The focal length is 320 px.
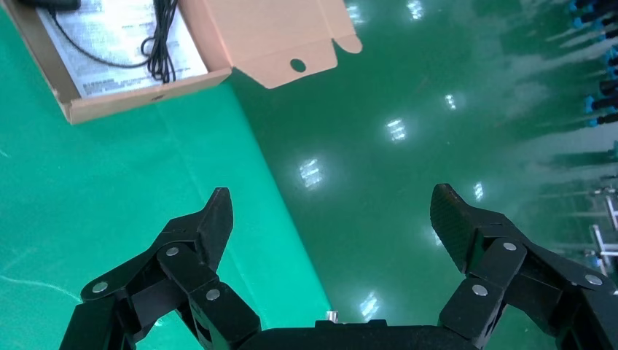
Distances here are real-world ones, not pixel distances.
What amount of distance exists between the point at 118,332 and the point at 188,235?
0.036 meters

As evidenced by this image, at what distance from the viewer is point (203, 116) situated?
40.9 centimetres

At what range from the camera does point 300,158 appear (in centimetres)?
49.1

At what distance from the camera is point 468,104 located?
0.847 metres

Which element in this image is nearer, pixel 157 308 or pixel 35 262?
pixel 157 308

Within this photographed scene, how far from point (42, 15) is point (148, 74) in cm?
10.5

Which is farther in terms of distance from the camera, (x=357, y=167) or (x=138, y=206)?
(x=357, y=167)

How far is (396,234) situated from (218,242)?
51.4 cm

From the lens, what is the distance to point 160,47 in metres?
0.383

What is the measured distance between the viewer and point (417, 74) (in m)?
0.719

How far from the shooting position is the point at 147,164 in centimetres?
36.2

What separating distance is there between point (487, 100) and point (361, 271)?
2.284 ft

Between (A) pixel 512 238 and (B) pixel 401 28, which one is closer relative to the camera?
(A) pixel 512 238

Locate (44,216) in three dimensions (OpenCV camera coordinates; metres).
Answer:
(-0.256, 0.036, 0.302)

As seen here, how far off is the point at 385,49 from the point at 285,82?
28.5 centimetres

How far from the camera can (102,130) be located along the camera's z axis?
33.9 centimetres

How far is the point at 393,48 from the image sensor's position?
0.676m

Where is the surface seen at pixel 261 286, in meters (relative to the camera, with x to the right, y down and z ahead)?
(-0.065, 0.143, 0.423)

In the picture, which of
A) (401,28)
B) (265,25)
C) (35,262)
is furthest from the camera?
(401,28)

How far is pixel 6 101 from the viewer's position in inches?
11.71

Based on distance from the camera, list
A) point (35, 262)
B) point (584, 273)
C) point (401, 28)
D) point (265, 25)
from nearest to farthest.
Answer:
1. point (584, 273)
2. point (35, 262)
3. point (265, 25)
4. point (401, 28)

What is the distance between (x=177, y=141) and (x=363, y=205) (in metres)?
0.320

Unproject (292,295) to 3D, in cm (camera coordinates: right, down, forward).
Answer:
(-2.6, 16.5, 44.8)
